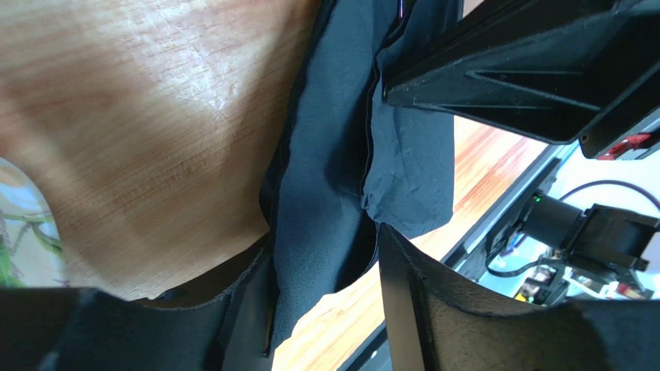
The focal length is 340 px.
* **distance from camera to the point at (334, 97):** 12.9 centimetres
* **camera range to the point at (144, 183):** 10.0 centimetres
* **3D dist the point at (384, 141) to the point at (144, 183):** 10.4 centimetres
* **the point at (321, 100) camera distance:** 12.6 centimetres
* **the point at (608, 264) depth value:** 37.4 centimetres
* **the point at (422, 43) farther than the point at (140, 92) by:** 6.1 centimetres
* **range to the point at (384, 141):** 16.2 centimetres
